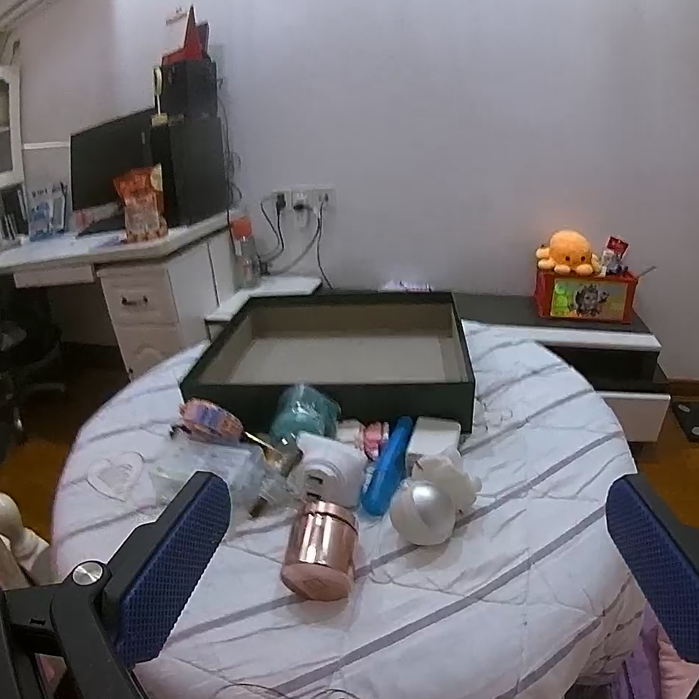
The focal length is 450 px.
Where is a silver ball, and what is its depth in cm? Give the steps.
Location: (421, 507)
Edges: (392, 499), (453, 529)
Size in pixels = √((453 - 392)² + (529 - 499)²) = 68 px
Physical size ≈ 4.6 cm
Distance from the camera = focal length × physical size / size in pixels = 450 × 4.6 / 68 = 30.4 cm
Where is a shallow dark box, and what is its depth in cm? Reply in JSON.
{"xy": [388, 355], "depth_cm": 55.0}
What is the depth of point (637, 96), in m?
1.245
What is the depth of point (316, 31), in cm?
127.5
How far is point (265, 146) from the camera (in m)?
1.488
